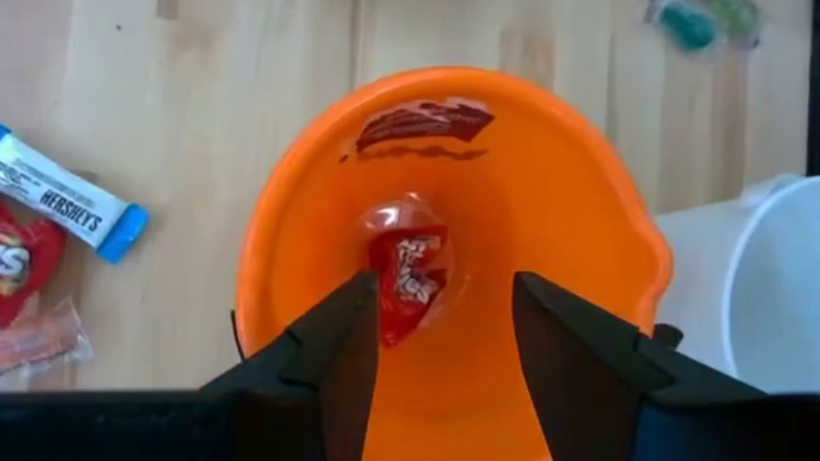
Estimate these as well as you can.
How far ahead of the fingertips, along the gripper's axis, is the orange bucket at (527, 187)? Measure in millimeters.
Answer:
That'd be 141 millimeters.
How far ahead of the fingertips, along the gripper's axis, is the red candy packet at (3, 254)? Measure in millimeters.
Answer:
That'd be 120 millimeters.
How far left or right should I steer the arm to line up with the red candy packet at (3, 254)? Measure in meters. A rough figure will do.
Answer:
0.21 meters to the left, more or less.
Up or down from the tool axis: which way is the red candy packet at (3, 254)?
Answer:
It's down.
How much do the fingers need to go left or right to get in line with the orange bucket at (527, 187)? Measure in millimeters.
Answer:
Approximately 53 millimeters to the right.
